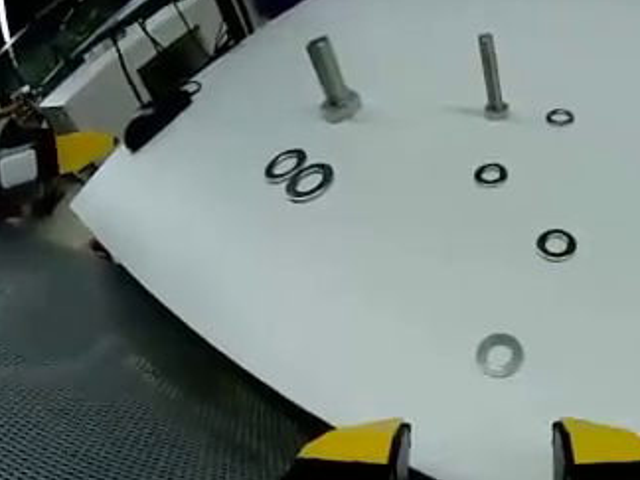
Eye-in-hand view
Check whether the distance from the camera to the surface at 627,238 is below 400 millimeters. (Y/N)
Y
What is the Euclidean distance between the surface at 437,360 and the surface at 415,415?
25 millimeters
Determine the distance from the surface at 589,83 to the surface at 186,218.
322 millimeters
